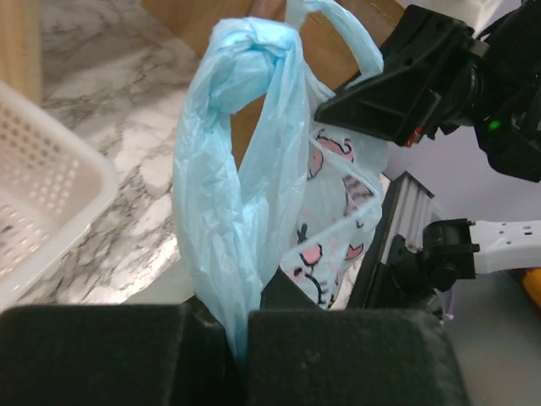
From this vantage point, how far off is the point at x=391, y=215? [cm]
68.4 centimetres

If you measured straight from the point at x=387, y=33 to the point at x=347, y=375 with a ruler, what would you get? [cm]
66.6 centimetres

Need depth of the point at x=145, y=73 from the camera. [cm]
54.2 centimetres

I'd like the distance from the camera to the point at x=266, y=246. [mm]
85 millimetres

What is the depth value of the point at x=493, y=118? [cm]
32.2 centimetres

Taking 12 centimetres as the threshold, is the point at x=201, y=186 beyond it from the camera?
no

